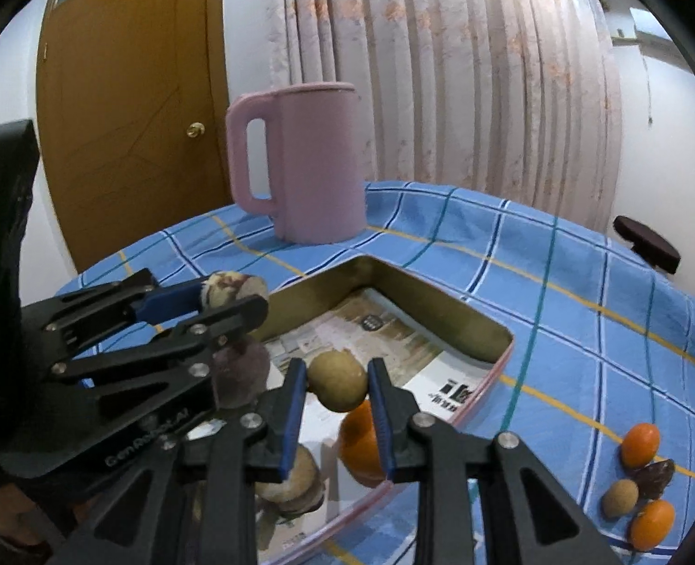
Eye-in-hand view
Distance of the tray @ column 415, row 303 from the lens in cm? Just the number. 22.6
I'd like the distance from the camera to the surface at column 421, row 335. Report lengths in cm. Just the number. 22.1
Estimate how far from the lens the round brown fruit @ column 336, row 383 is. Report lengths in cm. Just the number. 10.6
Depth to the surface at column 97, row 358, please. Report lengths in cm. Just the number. 6.8
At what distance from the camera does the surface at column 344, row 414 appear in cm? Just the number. 16.4
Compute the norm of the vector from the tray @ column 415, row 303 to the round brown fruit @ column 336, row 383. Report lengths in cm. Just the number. 13.5
